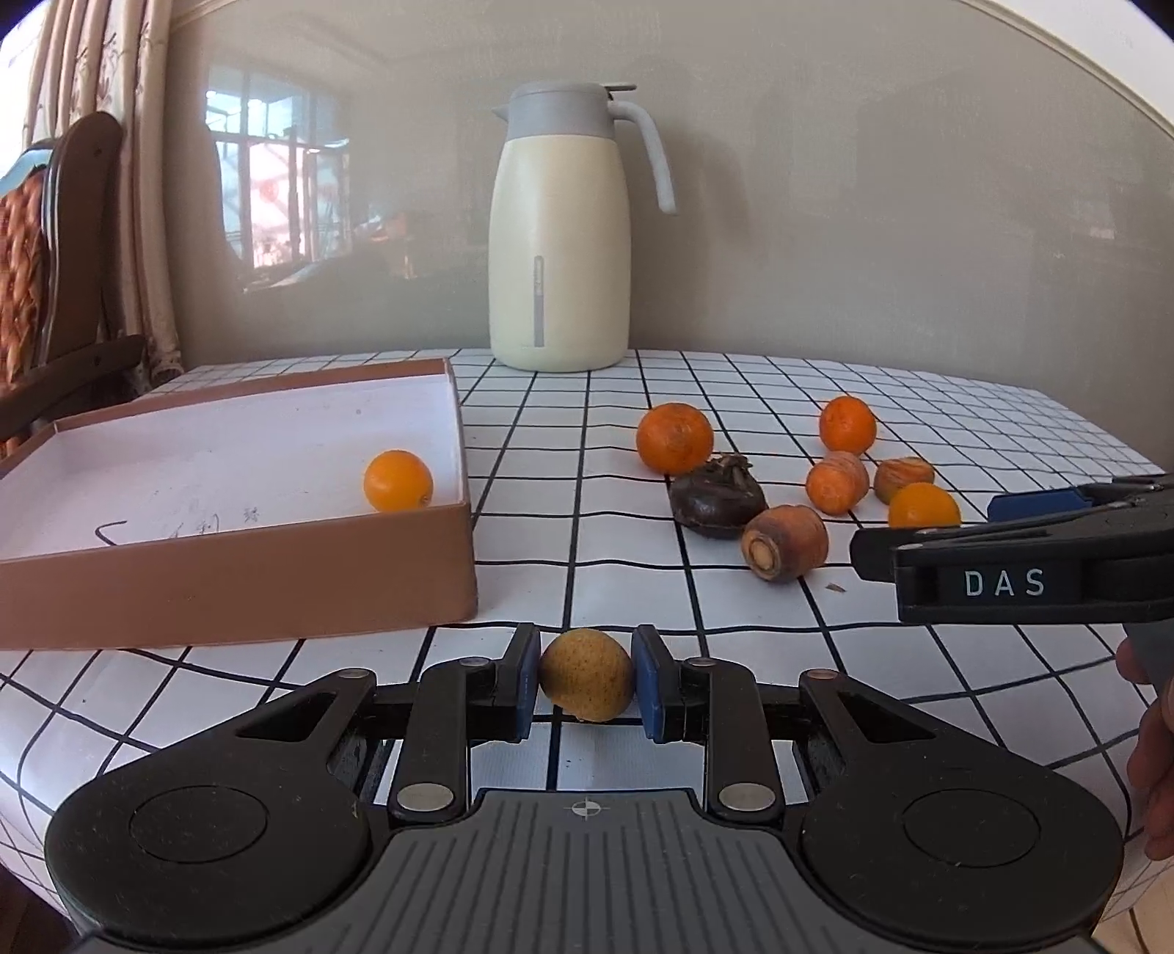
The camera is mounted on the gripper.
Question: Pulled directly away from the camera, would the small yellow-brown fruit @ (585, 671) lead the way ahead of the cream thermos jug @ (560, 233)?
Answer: no

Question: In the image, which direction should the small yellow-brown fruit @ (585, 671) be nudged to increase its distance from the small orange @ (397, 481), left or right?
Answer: right

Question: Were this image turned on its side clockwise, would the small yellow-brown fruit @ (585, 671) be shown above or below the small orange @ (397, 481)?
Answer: below

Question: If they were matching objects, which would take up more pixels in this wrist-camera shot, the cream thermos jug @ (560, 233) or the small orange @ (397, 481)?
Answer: the small orange

